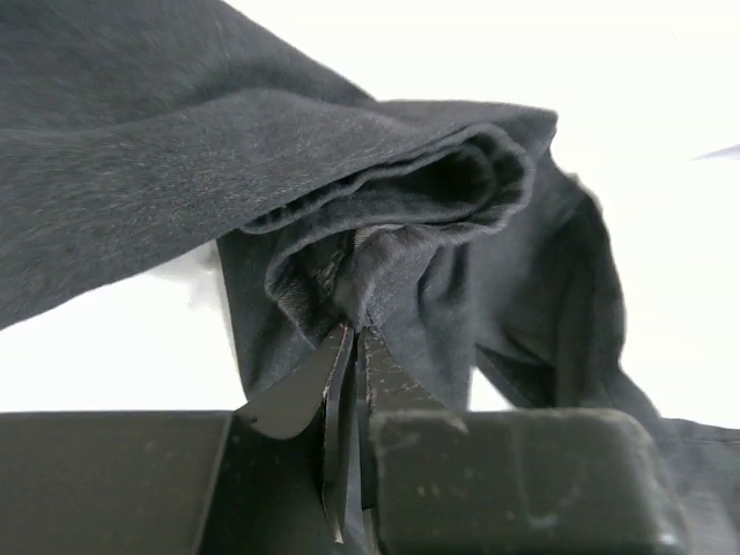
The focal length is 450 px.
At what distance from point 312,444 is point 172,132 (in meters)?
0.134

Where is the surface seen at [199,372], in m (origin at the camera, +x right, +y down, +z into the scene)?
(-0.080, 0.041, 0.207)

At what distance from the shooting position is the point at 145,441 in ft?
0.107

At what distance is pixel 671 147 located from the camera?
1.421 feet

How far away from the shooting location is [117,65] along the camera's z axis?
19.2 cm

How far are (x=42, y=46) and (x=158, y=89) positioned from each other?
44mm

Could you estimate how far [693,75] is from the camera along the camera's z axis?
1.562ft

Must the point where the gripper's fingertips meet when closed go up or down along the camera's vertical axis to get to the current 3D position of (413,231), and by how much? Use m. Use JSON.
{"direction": "up", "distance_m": 0.034}

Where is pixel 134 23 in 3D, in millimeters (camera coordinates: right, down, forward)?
(-102, -112, 192)

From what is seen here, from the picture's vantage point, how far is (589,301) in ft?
0.979

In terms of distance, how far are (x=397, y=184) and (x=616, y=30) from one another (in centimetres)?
37.9

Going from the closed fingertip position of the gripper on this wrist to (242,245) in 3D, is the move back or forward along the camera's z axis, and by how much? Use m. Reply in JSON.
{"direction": "forward", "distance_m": 0.041}

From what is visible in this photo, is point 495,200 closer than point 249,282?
Yes

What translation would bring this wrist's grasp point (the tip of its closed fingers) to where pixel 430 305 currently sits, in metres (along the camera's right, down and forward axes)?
(0.032, -0.007, 0.054)

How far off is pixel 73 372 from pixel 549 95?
36.2 cm

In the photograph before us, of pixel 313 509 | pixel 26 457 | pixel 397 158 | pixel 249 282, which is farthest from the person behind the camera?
pixel 249 282

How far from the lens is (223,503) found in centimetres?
3.9

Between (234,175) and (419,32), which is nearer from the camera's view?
(234,175)

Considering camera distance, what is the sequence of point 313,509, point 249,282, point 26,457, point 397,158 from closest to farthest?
1. point 26,457
2. point 313,509
3. point 397,158
4. point 249,282

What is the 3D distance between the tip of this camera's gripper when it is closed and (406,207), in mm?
48

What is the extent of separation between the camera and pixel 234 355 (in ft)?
0.705

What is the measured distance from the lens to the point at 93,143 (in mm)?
155

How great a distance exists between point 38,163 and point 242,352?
4.24 inches

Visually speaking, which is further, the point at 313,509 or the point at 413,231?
the point at 413,231

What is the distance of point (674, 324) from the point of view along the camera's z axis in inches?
15.79

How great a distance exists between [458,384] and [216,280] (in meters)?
0.125

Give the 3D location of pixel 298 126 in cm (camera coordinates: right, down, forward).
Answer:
(-2.6, -5.6, 16.0)
